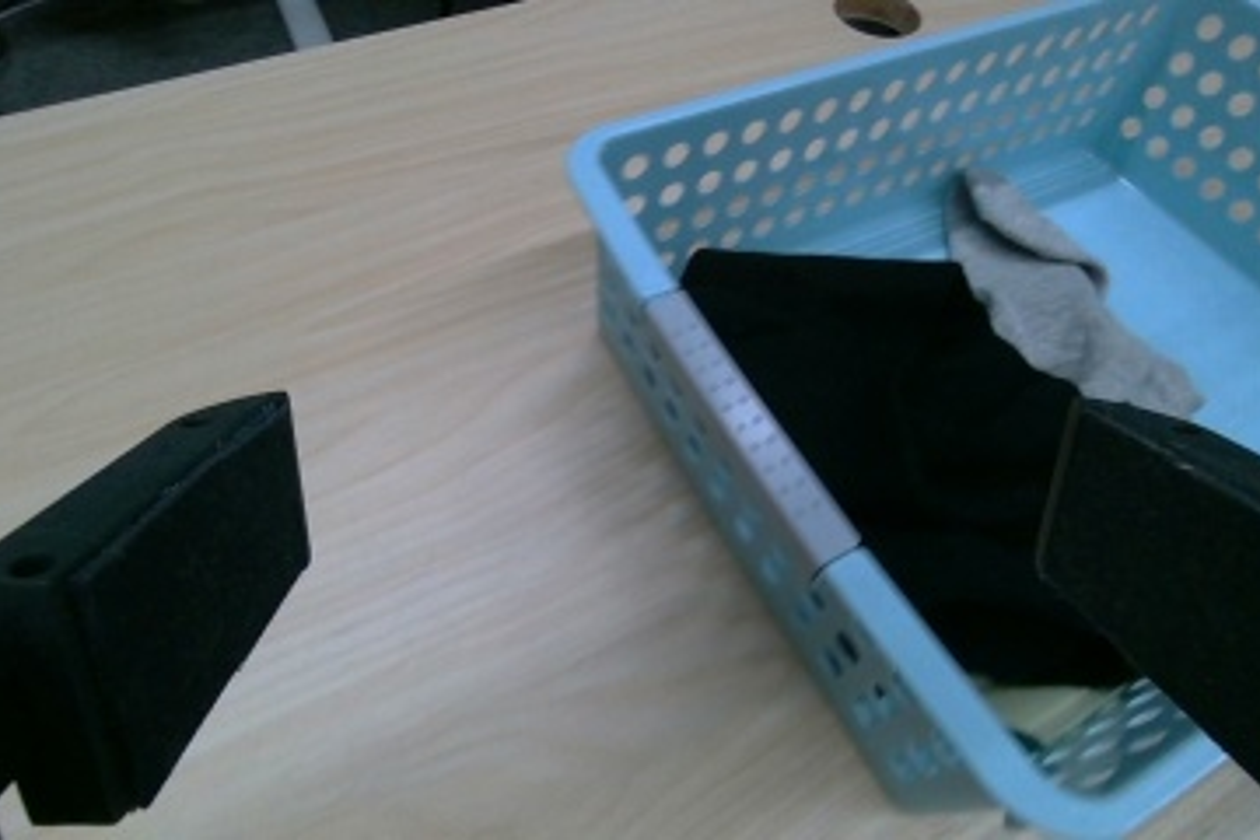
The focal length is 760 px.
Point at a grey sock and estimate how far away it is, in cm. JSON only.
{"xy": [1037, 281], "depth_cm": 29.3}
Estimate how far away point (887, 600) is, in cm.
15.4
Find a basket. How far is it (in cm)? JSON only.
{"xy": [1118, 96], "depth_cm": 34.3}
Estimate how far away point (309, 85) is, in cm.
36.5
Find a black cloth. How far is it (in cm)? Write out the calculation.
Pixel: (915, 411)
Endpoints: (820, 257), (1122, 682)
Size in the image = sqrt((1122 - 820)**2 + (682 - 257)**2) = 521 px
Actual size ~ 14.7 cm
Depth = focal length * actual size / size in the image = 760 * 14.7 / 521 = 21.4 cm
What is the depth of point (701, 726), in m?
0.220
